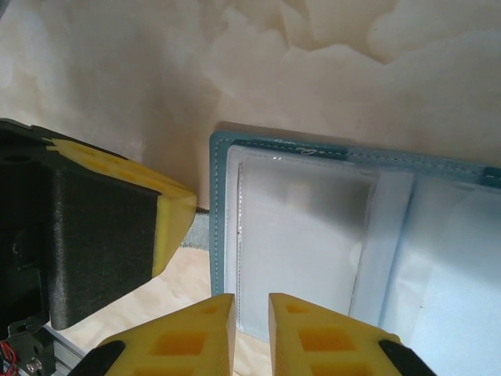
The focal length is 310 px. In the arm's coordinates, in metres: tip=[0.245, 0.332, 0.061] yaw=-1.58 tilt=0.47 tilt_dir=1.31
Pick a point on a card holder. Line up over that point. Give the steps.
Card holder: at (352, 251)
Going straight down, the gripper lands at: (301, 238)
Gap right in the image ≈ 0.022 m
Gap up in the image ≈ -0.001 m
Image right, in the arm's axes = (cos(yaw), sin(yaw)) = (cos(-1.58), sin(-1.58)) = (-0.009, -1.000)
Image up, in the arm's axes = (-sin(yaw), cos(yaw)) = (1.000, -0.009)
Move = gap right × image right + gap up × image up = 0.022 × (-0.009, -1.000) + (-0.001) × (1.000, -0.009) = (-0.001, -0.022) m
Target = tip + move = (0.245, 0.332) + (-0.001, -0.022) = (0.244, 0.310) m
Length of the move = √((-0.001)² + (-0.022)²) = 0.022 m
Lined up before the move (within 0.02 m)? 0.022 ≥ 0.02, so no
